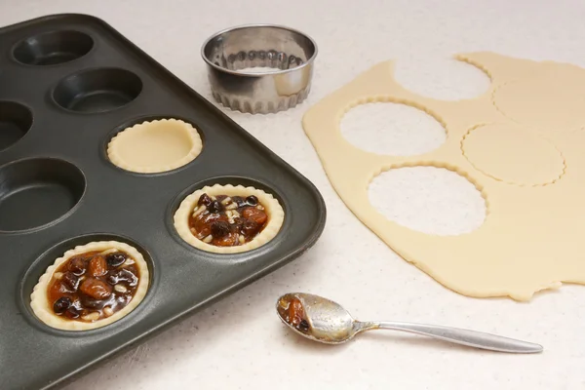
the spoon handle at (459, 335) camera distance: 0.44 meters
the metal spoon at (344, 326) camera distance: 0.44 meters
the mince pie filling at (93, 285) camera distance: 0.44 meters
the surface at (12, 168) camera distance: 0.54 meters
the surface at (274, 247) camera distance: 0.47 meters
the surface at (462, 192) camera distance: 0.54 meters
